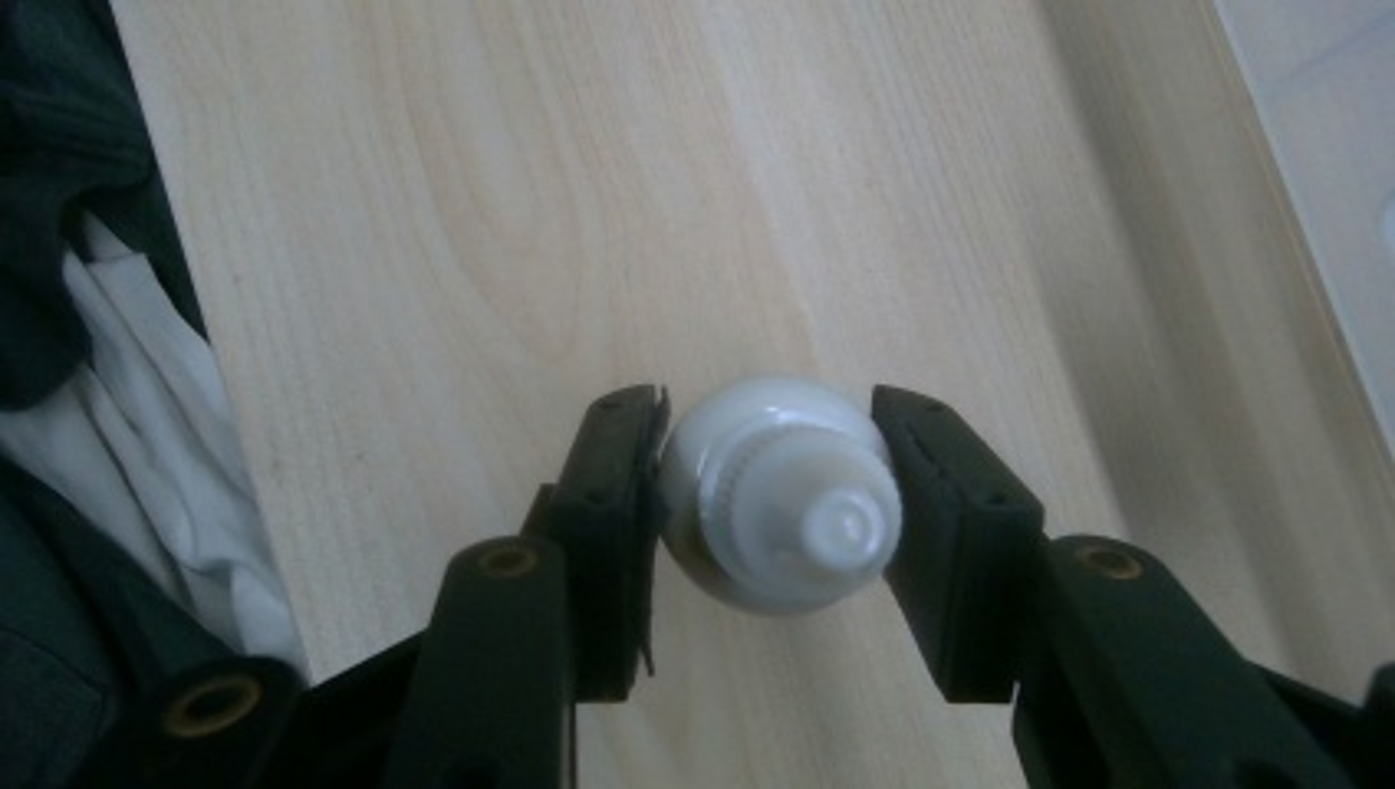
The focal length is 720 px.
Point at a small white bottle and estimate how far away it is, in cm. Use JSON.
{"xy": [778, 484], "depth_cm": 7.5}
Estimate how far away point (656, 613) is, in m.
0.136
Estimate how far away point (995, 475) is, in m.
0.079
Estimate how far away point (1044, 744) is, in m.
0.067
